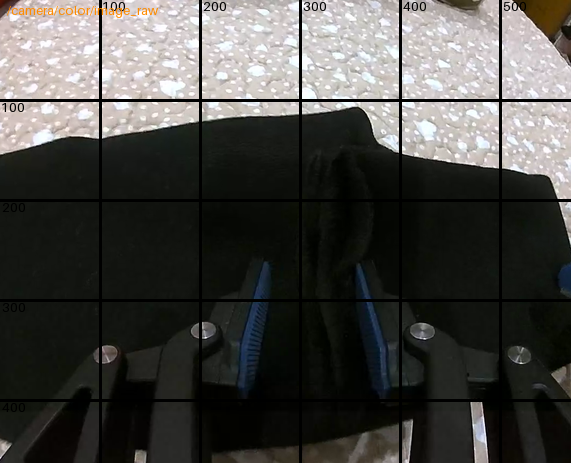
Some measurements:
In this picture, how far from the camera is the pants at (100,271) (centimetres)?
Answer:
12.1 centimeters
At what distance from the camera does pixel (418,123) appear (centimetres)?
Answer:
20.3 centimeters
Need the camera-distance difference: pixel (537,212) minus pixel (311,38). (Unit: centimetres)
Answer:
-8.2 centimeters
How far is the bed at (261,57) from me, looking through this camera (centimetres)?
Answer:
21.2 centimeters
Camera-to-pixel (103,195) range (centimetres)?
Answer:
13.1 centimeters
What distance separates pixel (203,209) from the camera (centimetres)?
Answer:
13.5 centimeters
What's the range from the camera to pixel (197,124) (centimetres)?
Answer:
15.3 centimeters
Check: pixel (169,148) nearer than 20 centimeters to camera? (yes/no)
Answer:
Yes
